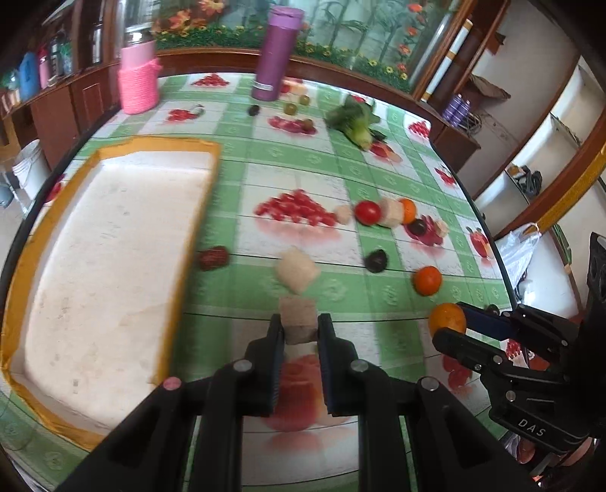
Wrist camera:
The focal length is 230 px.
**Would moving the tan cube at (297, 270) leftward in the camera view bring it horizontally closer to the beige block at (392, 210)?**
No

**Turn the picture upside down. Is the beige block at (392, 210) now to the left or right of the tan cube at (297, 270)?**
Left

